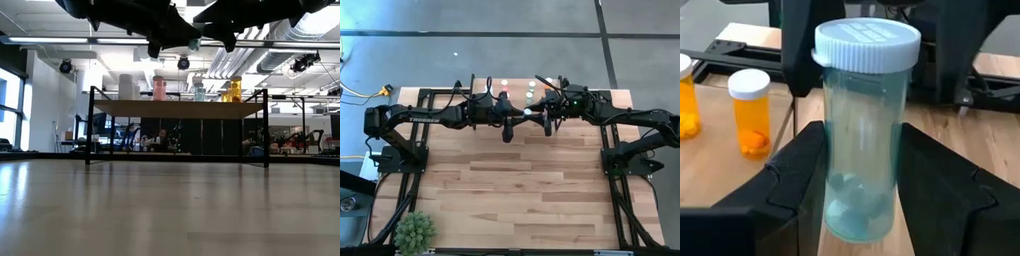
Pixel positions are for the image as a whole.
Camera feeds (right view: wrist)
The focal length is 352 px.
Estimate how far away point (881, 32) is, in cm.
9.4
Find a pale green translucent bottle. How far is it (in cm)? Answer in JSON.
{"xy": [859, 152], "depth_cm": 9.4}
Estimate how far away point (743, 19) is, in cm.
267.4
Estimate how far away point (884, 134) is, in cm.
9.3
